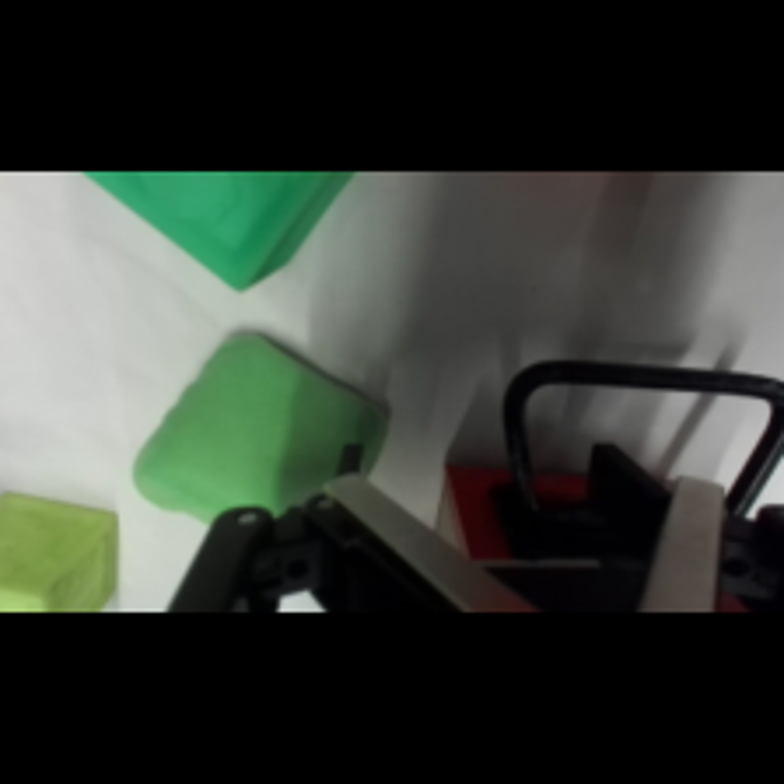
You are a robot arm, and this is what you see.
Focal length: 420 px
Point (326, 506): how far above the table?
It's 9.1 centimetres up.
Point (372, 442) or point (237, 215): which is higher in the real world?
It's point (237, 215).
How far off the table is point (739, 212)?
It's 0.0 centimetres up.
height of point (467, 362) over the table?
It's 0.0 centimetres up.
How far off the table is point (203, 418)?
It's 3.1 centimetres up.
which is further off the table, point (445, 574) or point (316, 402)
Point (445, 574) is higher.
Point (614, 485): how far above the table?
Its height is 6.7 centimetres.
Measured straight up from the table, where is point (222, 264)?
It's 5.1 centimetres up.
